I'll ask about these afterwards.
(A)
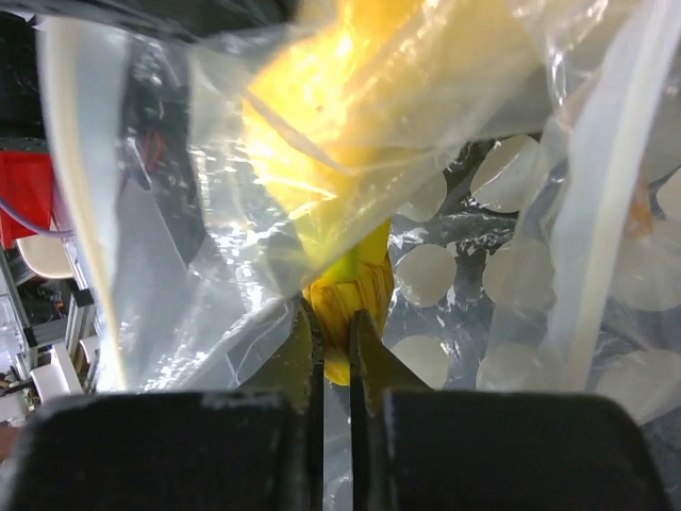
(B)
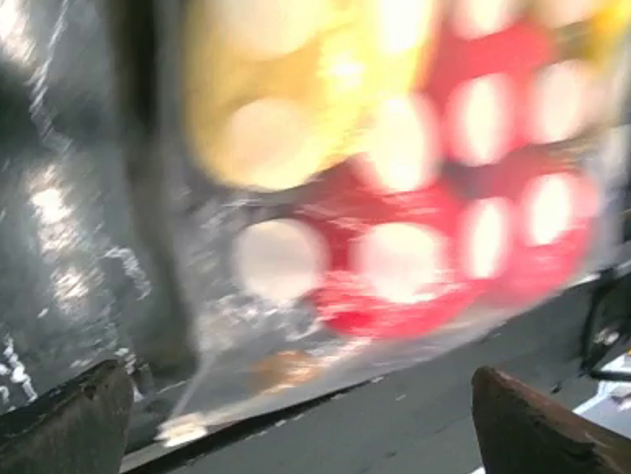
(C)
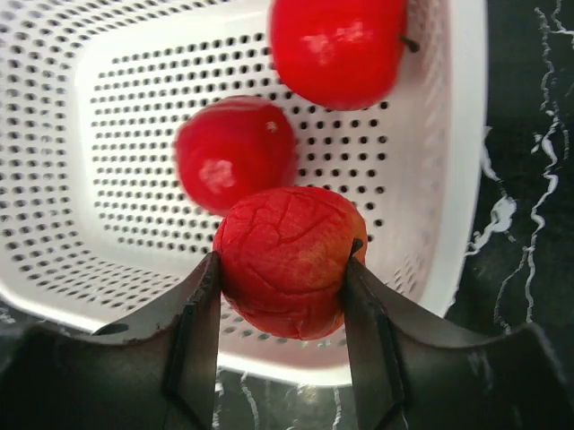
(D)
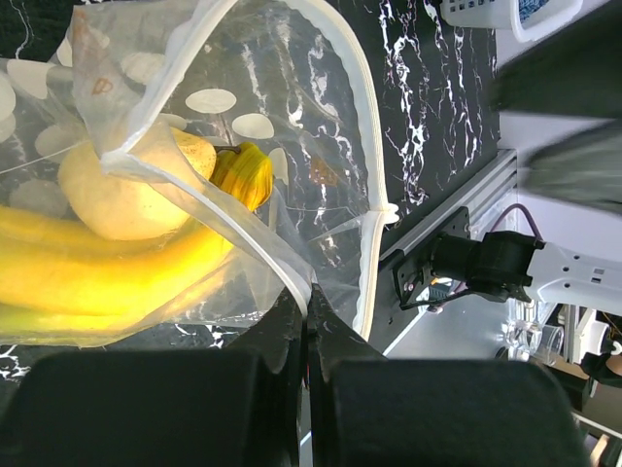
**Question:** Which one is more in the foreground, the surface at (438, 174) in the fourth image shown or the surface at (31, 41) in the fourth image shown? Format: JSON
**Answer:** {"answer": "surface at (31, 41) in the fourth image shown"}

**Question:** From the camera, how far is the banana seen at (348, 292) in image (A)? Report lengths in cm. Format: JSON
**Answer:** {"answer_cm": 13.2}

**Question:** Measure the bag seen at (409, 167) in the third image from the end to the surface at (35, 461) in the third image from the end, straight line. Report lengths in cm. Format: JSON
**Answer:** {"answer_cm": 14.2}

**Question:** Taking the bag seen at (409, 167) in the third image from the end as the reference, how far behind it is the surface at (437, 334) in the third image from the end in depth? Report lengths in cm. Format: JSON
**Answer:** {"answer_cm": 4.6}

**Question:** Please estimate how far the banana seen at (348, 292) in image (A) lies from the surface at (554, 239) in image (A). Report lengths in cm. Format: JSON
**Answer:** {"answer_cm": 8.7}

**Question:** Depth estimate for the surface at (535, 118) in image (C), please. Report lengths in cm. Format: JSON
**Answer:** {"answer_cm": 19.4}

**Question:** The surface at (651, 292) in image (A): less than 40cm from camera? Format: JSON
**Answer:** {"answer": true}

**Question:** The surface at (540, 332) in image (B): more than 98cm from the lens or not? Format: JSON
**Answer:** {"answer": false}

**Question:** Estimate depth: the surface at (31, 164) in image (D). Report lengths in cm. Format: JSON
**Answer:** {"answer_cm": 22.1}

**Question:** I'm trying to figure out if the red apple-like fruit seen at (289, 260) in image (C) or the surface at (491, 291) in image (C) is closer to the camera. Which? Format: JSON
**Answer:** {"answer": "red apple-like fruit seen at (289, 260) in image (C)"}

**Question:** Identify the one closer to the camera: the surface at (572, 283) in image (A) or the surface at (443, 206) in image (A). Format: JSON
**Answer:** {"answer": "surface at (572, 283) in image (A)"}

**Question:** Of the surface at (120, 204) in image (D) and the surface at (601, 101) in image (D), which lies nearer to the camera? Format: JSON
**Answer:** {"answer": "surface at (601, 101) in image (D)"}

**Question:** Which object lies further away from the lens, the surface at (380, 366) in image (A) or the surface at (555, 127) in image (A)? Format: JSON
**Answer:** {"answer": "surface at (555, 127) in image (A)"}

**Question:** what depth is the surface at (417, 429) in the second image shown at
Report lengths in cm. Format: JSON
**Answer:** {"answer_cm": 37.9}

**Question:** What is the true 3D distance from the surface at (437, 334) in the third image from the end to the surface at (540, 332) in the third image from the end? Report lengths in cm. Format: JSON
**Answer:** {"answer_cm": 20.7}

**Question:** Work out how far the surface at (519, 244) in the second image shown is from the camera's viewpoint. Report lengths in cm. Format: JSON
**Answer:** {"answer_cm": 24.4}

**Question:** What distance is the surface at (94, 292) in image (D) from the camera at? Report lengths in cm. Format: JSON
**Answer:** {"answer_cm": 20.7}

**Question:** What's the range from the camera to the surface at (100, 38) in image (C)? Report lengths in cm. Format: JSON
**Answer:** {"answer_cm": 29.6}

